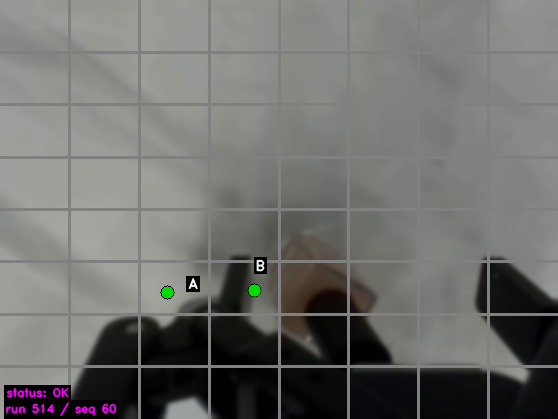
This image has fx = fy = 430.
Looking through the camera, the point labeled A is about 18 cm away.
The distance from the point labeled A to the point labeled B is 4 cm.
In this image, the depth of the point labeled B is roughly 19 cm.
